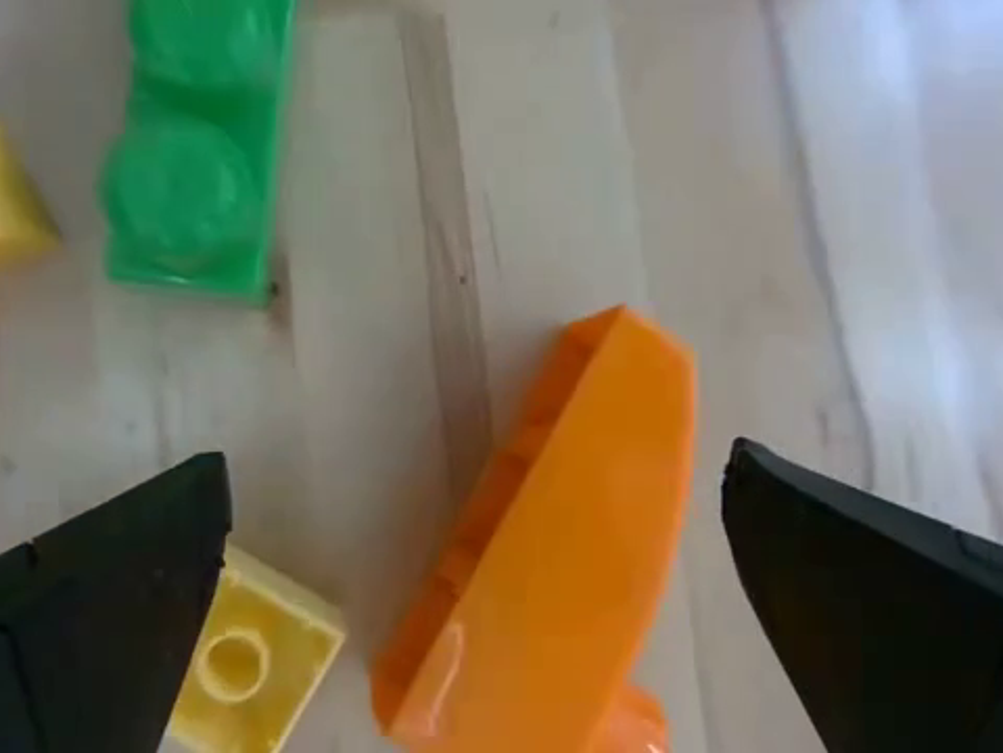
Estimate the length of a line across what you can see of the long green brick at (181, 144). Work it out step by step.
Actual span ≈ 3.1 cm
Endpoints: (117, 138), (276, 153)
Span in the image = √((276 − 117)² + (153 − 138)²) = 160 px
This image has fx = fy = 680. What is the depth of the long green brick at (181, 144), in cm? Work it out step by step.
Depth = focal length × actual span / span in the image = 680 × 3.1 / 160 = 13.2 cm
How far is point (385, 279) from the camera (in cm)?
16.6
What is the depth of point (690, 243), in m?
0.18
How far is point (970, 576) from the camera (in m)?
0.06
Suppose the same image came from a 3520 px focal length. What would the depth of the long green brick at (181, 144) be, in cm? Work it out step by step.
Depth = focal length × actual span / span in the image = 3520 × 3.1 / 160 = 68.2 cm
